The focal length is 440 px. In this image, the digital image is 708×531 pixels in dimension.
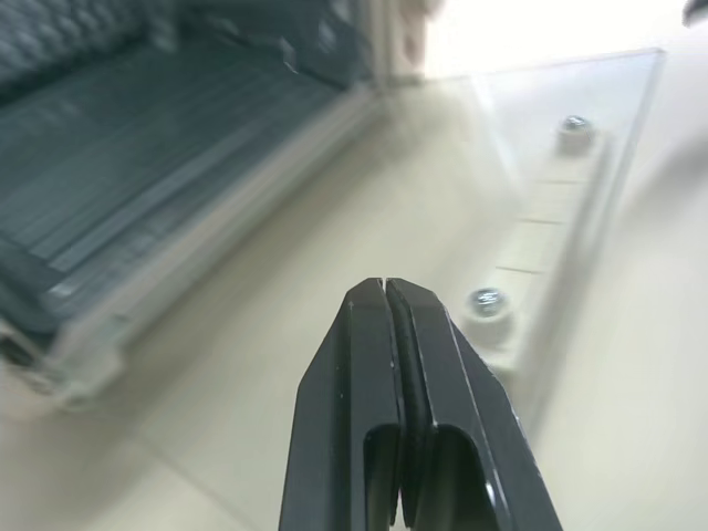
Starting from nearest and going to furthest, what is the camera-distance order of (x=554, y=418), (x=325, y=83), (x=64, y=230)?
(x=554, y=418)
(x=64, y=230)
(x=325, y=83)

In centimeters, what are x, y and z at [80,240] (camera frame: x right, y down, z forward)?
(-12.9, -1.3, 20.4)

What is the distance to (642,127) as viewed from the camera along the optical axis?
24.5 centimetres

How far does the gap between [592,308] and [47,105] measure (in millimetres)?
338

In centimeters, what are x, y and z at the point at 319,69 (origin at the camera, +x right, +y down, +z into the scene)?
(-2.4, -13.5, 29.6)

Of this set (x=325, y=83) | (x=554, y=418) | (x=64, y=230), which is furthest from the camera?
(x=325, y=83)

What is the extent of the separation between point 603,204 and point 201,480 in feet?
0.686

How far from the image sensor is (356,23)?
28.4cm

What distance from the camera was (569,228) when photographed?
7.28 inches

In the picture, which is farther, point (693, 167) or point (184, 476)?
point (693, 167)

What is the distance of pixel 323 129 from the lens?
10.14 inches

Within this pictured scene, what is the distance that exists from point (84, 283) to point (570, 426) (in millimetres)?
191

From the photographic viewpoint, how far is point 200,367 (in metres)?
0.177

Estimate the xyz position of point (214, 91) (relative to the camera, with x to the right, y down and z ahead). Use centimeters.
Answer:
(-9.2, -11.6, 28.5)

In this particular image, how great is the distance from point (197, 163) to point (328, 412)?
0.685ft

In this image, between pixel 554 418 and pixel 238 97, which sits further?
pixel 238 97

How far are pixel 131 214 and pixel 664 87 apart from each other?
0.320 meters

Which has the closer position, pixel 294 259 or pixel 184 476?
pixel 184 476

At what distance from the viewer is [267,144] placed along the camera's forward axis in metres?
0.247

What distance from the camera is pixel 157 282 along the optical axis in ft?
0.605

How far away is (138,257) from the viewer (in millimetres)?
189

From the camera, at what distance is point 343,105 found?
0.274 meters
